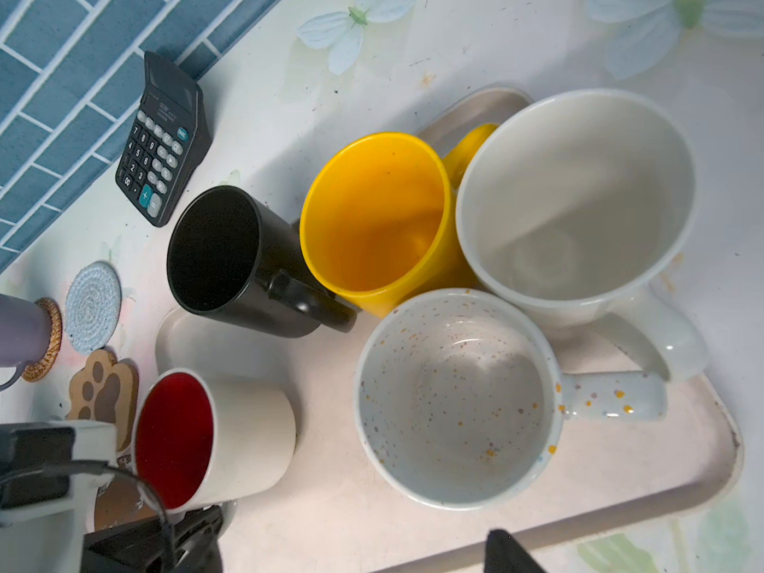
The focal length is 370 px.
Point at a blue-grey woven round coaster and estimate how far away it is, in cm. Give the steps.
Location: (94, 296)
Opposite edges: (85, 354), (99, 262)
Size in the image = √((99 − 85)² + (354 − 262)²) = 93 px
Physical size ≈ 10.8 cm
Distance from the camera = focal length × physical size / size in the image = 370 × 10.8 / 93 = 43.0 cm
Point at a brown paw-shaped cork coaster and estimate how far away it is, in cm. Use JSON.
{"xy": [105, 383], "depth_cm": 42.3}
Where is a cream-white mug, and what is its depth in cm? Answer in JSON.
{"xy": [586, 135], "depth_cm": 16.1}
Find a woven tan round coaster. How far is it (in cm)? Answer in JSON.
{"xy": [35, 372], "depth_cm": 49.5}
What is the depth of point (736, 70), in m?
0.210
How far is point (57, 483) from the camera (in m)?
0.175
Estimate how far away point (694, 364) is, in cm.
13.6
